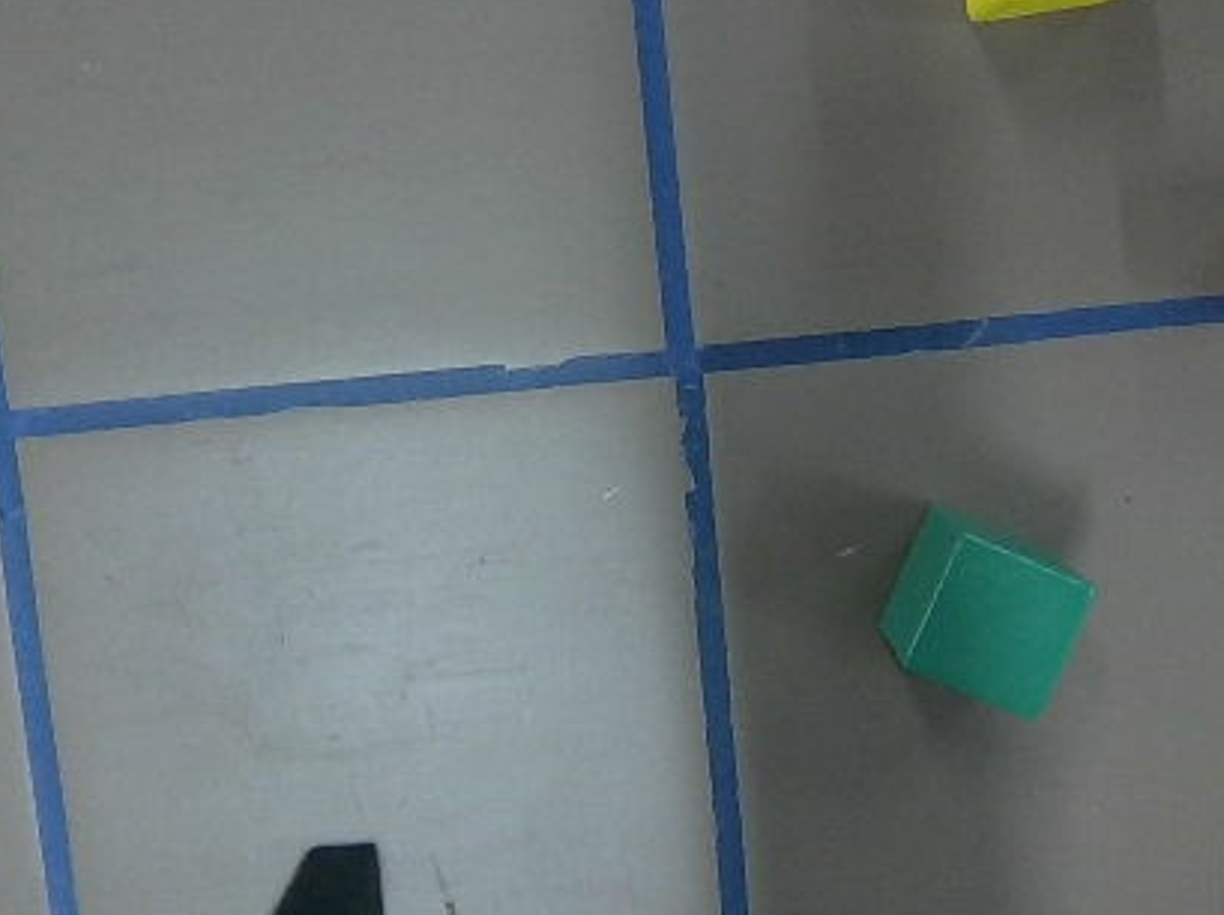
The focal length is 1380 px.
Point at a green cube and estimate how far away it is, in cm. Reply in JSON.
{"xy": [983, 620], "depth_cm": 45.0}
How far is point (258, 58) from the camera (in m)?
0.47
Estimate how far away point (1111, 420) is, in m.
0.50
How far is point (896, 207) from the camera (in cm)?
48.5
